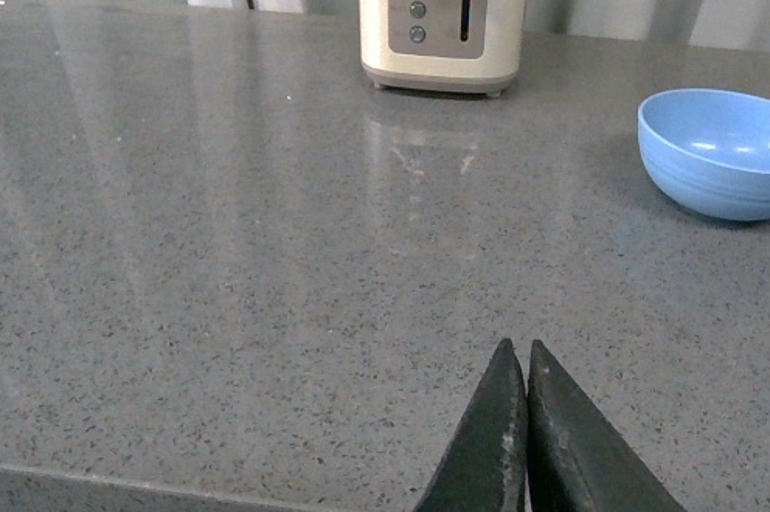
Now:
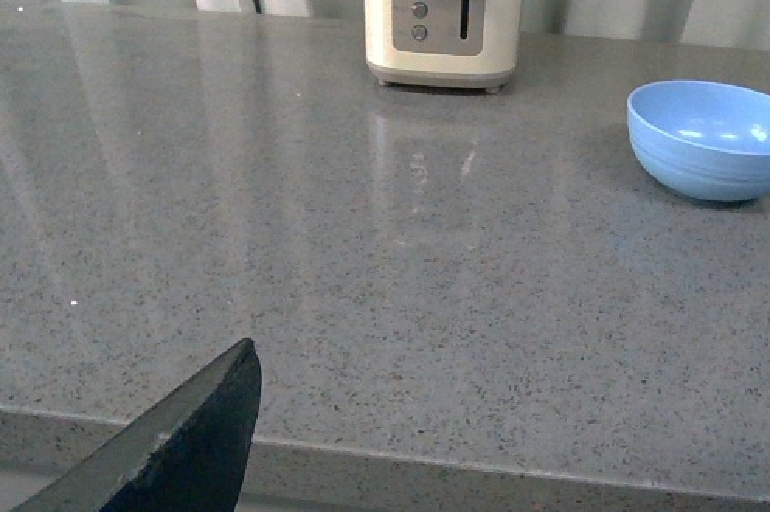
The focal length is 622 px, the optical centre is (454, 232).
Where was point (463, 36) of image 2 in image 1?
[463, 38]
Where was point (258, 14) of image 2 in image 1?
[250, 10]
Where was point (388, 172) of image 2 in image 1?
[383, 185]
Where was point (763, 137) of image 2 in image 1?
out of view
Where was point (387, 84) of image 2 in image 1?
[383, 87]
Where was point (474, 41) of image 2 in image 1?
[474, 43]
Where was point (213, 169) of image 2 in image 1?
[196, 180]
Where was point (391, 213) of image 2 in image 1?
[385, 231]
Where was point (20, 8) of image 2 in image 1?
[2, 2]
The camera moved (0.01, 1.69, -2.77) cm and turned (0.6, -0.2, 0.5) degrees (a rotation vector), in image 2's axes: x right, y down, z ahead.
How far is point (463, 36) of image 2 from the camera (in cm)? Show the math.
Match in image 1: (463, 38)
Lens distortion: small
Without the rotation = (463, 38) rotated by (-0.6, 0.2, -0.5) degrees = (463, 45)
Disparity in y = 45 - 36 = 9 px, too small to triangulate
Depth by eye: about 56.1 cm
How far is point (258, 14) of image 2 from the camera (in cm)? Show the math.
Match in image 1: (250, 10)
Lens distortion: small
Without the rotation = (250, 10) rotated by (-0.6, 0.2, -0.5) degrees = (251, 19)
Disparity in x = 251 - 258 = -7 px, too small to triangulate
Depth by eye: about 86.6 cm
